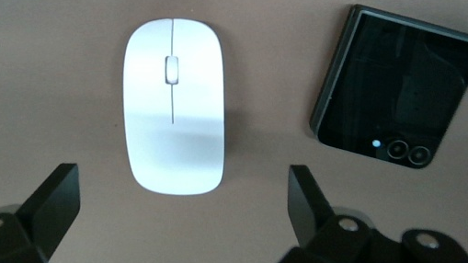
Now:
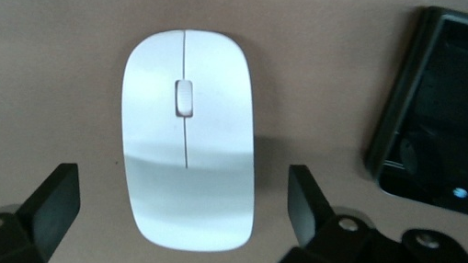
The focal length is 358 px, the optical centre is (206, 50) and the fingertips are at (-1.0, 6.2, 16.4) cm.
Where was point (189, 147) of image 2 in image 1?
[175, 107]
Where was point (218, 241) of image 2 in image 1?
[195, 187]
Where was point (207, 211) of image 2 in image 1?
[187, 160]
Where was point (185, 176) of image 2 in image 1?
[171, 132]
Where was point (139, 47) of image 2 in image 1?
[137, 31]
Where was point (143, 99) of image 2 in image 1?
[140, 71]
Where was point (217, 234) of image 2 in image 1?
[194, 181]
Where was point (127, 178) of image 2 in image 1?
[126, 134]
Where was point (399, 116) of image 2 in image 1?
[332, 86]
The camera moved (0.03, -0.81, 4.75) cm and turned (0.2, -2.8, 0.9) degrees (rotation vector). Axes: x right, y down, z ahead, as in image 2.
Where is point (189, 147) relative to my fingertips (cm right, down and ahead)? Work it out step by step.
In image 1: (175, 107)
Lens distortion: small
Corrected for the turn = (175, 107) rotated by (-0.2, 2.8, -0.9) degrees = (193, 108)
Disparity in y = 108 − 147 = -39 px
Pixels from centre = 108 − 50 = 58 px
Depth = (focal length × move down − pixels from centre × move ahead) / disparity = (358 × (-0.81) − 58 × 4.75) / (-39) = (-289.98 − 275.5) / (-39) = -565.48 / (-39) = 14.5 cm
Right of the camera = (x − centre x) × depth / focal length = (189 − 206) × 14.5 / 358 = -0.7 cm
Down from the camera = (y − centre y) × depth / focal length = (147 − 50) × 14.5 / 358 = 3.9 cm
From the fingertips = (right, down, depth) − fingertips = (-0.7, 3.9, 14.5) − (-1.0, 6.2, 16.4) = (0.3, -2.3, -1.9) cm
Between the fingers? no
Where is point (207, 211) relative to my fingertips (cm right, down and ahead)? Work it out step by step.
In image 1: (187, 160)
Lens distortion: small
Corrected for the turn = (187, 160) rotated by (-0.2, 2.8, -0.9) degrees = (206, 161)
Disparity in y = 161 − 211 = -50 px
Pixels from centre = 161 − 50 = 111 px
Depth = (focal length × move down − pixels from centre × move ahead) / disparity = (358 × (-0.81) − 111 × 4.75) / (-50) = (-289.98 − 527.25) / (-50) = -817.23 / (-50) = 16.3 cm
Right of the camera = (x − centre x) × depth / focal length = (207 − 206) × 16.3 / 358 = 0.0 cm
Down from the camera = (y − centre y) × depth / focal length = (211 − 50) × 16.3 / 358 = 7.3 cm
From the fingertips = (right, down, depth) − fingertips = (0.0, 7.3, 16.3) − (-1.0, 6.2, 16.4) = (1.0, 1.1, -0.1) cm
Between the fingers? maybe
